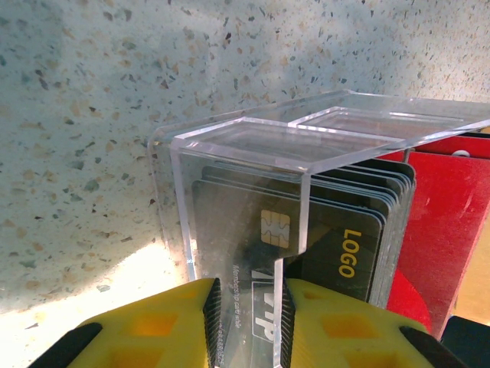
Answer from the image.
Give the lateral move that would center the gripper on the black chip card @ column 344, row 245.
Right by 0.024 meters
